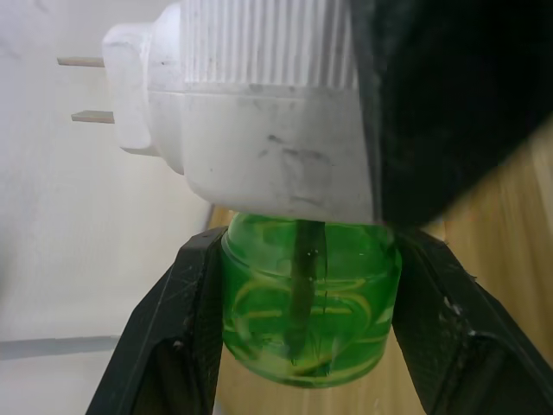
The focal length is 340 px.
Looking through the camera, the green liquid bottle @ x=312, y=294 is about seven centimetres away.
From the viewpoint of this photo, the spot at x=346, y=361 is seven centimetres away.
From the lens, the spot at x=532, y=212 is about twenty centimetres away.
Of the two, the spot at x=530, y=199 and the spot at x=154, y=341, the one nearest the camera is the spot at x=154, y=341.
Given the spot at x=308, y=322 and the spot at x=498, y=202, the farther one from the lens is the spot at x=498, y=202.
